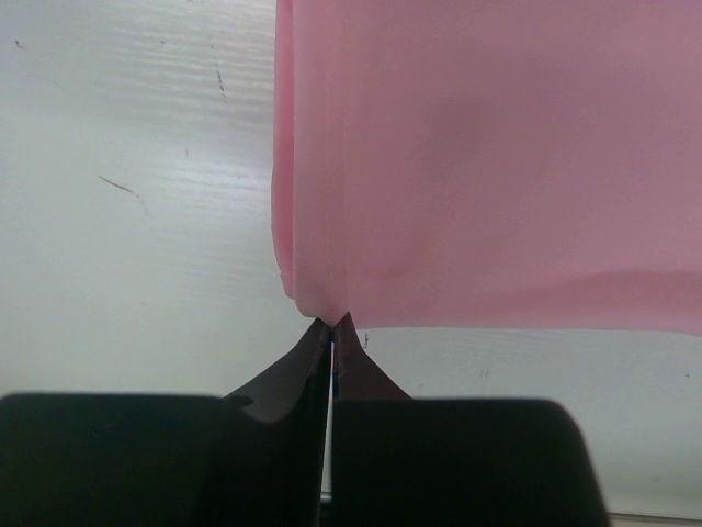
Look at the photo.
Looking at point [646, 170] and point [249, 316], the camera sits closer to point [646, 170].
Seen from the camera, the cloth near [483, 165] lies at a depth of 18 cm.
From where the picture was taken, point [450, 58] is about 16 cm away.
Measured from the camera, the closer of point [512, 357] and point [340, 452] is point [340, 452].
